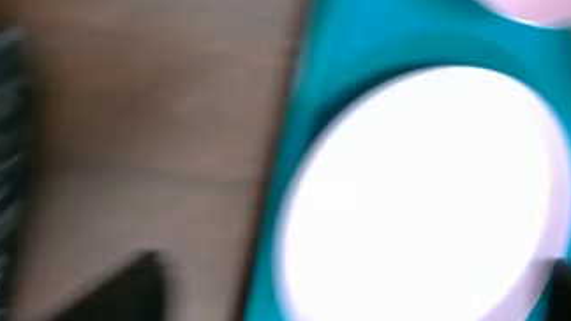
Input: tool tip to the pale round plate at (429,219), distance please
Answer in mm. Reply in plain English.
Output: Distance is 245 mm.
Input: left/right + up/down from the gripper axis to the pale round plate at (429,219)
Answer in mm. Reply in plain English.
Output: Move 42 mm to the right and 148 mm down.
